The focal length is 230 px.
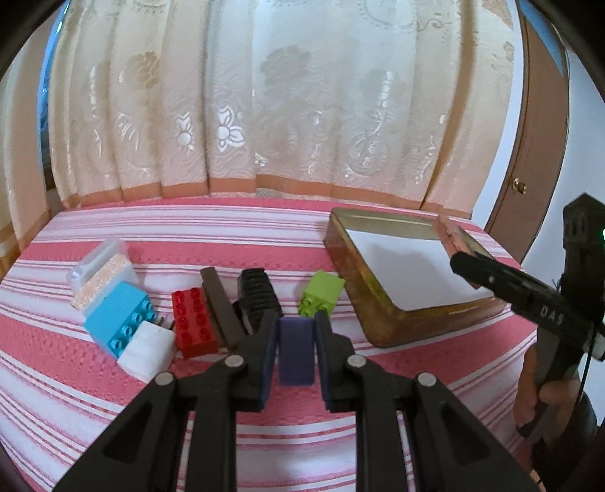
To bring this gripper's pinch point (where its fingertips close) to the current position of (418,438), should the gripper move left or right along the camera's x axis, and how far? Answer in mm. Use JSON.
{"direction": "right", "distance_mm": 37}

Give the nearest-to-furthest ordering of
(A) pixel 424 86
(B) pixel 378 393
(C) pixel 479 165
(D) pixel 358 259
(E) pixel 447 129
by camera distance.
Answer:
(B) pixel 378 393 < (D) pixel 358 259 < (A) pixel 424 86 < (E) pixel 447 129 < (C) pixel 479 165

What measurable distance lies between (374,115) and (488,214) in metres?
0.74

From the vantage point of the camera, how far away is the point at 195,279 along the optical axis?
0.24 meters

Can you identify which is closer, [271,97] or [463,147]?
[271,97]

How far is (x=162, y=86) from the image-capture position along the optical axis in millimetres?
251

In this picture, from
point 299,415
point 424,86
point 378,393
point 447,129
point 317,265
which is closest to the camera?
point 378,393

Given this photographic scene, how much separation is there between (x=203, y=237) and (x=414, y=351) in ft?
0.99

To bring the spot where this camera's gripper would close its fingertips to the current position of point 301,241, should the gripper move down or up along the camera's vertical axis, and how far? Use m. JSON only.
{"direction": "up", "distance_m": 0.060}

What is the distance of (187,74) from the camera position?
0.25 meters

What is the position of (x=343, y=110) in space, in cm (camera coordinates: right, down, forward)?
(9.2, -28.6, 37.2)

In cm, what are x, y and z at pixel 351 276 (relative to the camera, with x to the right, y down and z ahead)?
(6.1, 1.9, 24.8)

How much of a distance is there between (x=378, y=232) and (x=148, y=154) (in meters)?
0.44

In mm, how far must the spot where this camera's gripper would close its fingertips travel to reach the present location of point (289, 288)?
123

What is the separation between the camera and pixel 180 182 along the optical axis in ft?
1.24

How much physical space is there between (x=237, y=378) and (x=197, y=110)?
39.3cm

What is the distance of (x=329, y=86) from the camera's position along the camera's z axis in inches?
12.37

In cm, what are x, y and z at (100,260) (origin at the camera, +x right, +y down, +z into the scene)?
(-19.5, 0.2, 17.0)

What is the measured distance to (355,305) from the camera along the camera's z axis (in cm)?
23.6

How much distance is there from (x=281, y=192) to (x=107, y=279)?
14.49 inches

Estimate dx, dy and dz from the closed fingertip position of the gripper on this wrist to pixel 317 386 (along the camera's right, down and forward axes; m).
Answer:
(0.017, 0.068, 0.034)

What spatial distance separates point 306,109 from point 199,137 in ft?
0.64

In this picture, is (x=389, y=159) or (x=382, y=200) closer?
(x=389, y=159)

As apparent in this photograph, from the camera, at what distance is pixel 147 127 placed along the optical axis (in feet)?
0.99

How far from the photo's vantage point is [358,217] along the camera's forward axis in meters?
0.34

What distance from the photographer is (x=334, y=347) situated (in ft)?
0.29
